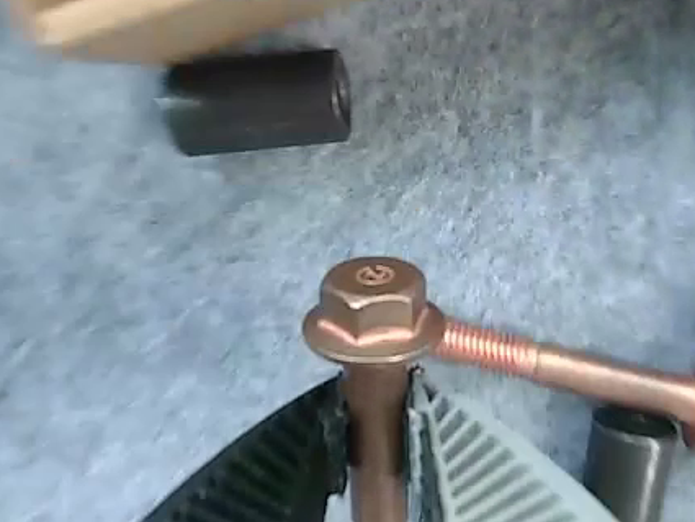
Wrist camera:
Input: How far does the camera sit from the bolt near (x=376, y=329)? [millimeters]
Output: 112
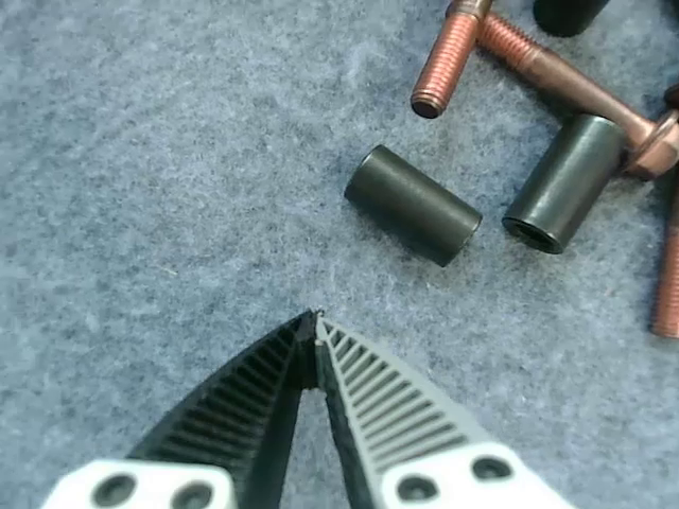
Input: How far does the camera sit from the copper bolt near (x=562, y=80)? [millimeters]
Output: 127
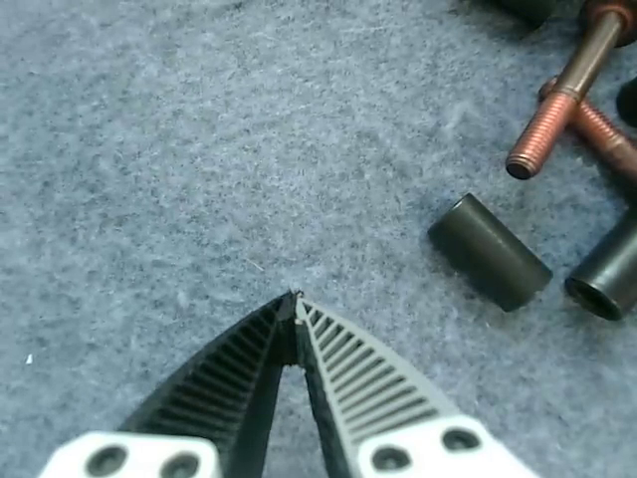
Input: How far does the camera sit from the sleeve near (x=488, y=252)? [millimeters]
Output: 127
